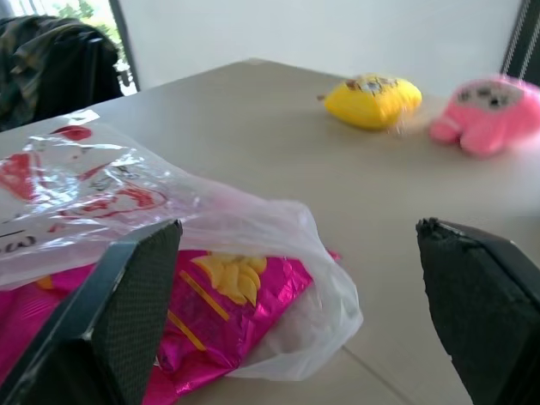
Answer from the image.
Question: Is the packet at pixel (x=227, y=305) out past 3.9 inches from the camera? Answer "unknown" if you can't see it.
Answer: yep

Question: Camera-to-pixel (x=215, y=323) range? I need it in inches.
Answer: 6.8 inches

